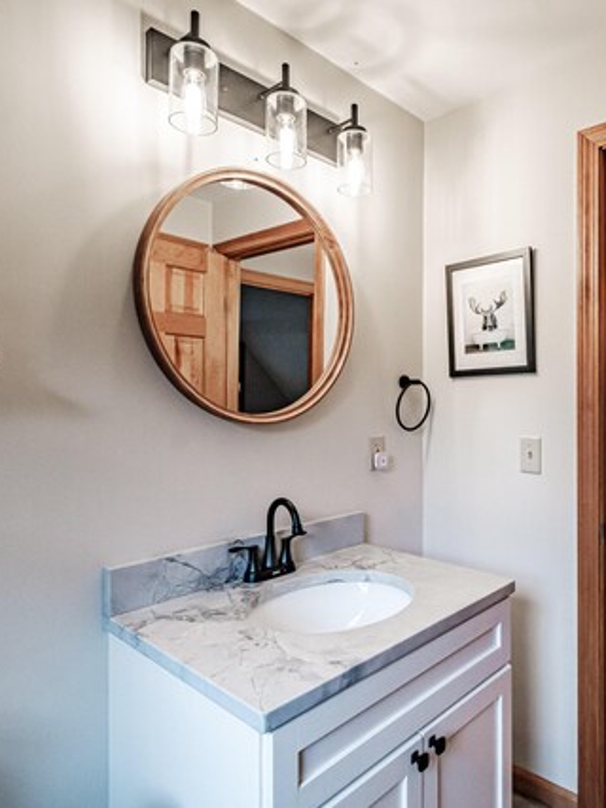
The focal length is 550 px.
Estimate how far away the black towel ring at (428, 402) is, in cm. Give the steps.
Edges: (408, 375), (408, 432)
True size ≈ 21.1 cm
Size in the image = 432 - 375 = 57 px
Distance from the camera = focal length * true size / size in the image = 550 * 21.1 / 57 = 203.6 cm
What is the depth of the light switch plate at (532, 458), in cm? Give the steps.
Edges: (530, 436), (530, 474)
True size ≈ 12.5 cm
Size in the image = 474 - 436 = 38 px
Distance from the camera = focal length * true size / size in the image = 550 * 12.5 / 38 = 180.9 cm
